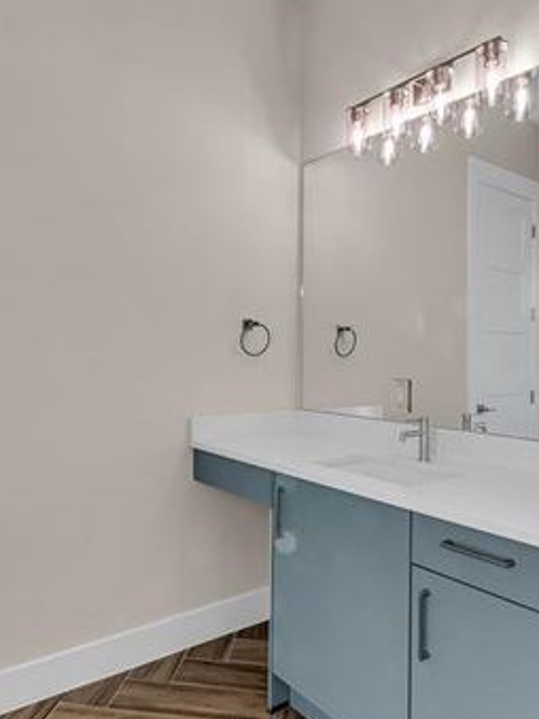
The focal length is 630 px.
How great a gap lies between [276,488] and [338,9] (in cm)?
203

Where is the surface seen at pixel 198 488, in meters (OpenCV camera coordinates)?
(-0.29, 0.53, 2.59)

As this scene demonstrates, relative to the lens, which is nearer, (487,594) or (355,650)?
(487,594)

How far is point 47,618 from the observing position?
2.21 m

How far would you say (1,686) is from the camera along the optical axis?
2104 mm

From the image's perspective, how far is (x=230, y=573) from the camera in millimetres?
2710

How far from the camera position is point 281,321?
284 centimetres

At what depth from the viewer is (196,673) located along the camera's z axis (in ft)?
7.88

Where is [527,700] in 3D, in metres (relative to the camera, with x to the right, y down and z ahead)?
(0.54, 0.72, 1.36)

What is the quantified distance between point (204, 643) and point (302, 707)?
2.10 ft

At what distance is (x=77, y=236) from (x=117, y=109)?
1.68ft

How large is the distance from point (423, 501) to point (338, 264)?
1.39 metres

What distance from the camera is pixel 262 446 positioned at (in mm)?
2401

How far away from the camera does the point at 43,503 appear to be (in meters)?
2.19

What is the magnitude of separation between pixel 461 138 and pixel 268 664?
6.47 feet

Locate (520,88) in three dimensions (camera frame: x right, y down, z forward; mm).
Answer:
(787, -853, 1977)

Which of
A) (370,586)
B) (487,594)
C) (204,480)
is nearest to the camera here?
(487,594)

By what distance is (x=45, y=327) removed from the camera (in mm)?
2171

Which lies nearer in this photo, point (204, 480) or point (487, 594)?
point (487, 594)

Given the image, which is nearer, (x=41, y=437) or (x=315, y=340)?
(x=41, y=437)

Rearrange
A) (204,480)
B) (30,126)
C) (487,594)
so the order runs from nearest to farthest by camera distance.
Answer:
(487,594)
(30,126)
(204,480)

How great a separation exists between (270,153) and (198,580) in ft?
6.11

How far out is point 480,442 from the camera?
2.10 metres
